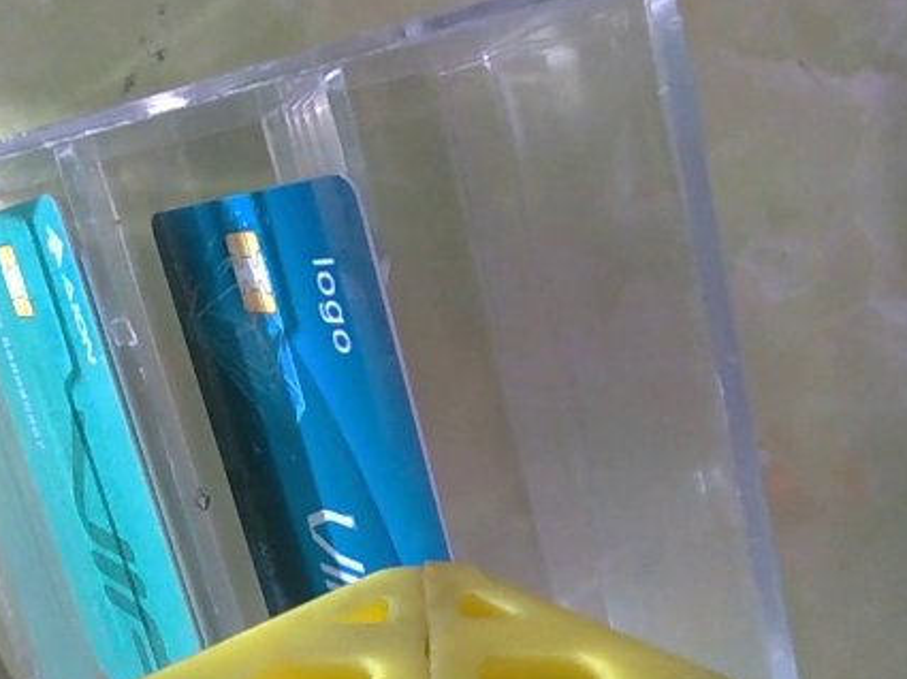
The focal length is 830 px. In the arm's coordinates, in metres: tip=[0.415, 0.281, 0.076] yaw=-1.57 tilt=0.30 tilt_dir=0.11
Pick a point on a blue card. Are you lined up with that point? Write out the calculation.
Blue card: at (272, 278)
Where the gripper would land: (428, 538)
Offset right in the image ≈ -0.019 m
Offset up in the image ≈ 0.035 m
Image right, in the arm's axes = (cos(yaw), sin(yaw)) = (cos(-1.57), sin(-1.57)) = (0.001, -1.000)
Image up, in the arm's axes = (-sin(yaw), cos(yaw)) = (1.000, 0.001)
Move = offset right × image right + offset up × image up = -0.019 × (0.001, -1.000) + 0.035 × (1.000, 0.001) = (0.035, 0.019) m
Target = tip + move = (0.415, 0.281) + (0.035, 0.019) = (0.450, 0.300) m
Distance to move = √(0.035² + 0.019²) = 0.040 m
Lined up (within 0.02 m)? 0.040 ≥ 0.02, so no
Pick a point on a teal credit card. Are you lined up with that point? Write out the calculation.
Teal credit card: at (16, 257)
Where the gripper would land: (428, 538)
Offset right in the image ≈ -0.058 m
Offset up in the image ≈ 0.038 m
Image right, in the arm's axes = (cos(yaw), sin(yaw)) = (cos(-1.57), sin(-1.57)) = (0.001, -1.000)
Image up, in the arm's axes = (-sin(yaw), cos(yaw)) = (1.000, 0.001)
Move = offset right × image right + offset up × image up = -0.058 × (0.001, -1.000) + 0.038 × (1.000, 0.001) = (0.038, 0.058) m
Target = tip + move = (0.415, 0.281) + (0.038, 0.058) = (0.453, 0.339) m
Distance to move = √(0.038² + 0.058²) = 0.069 m
Lined up (within 0.02 m)? 0.069 ≥ 0.02, so no
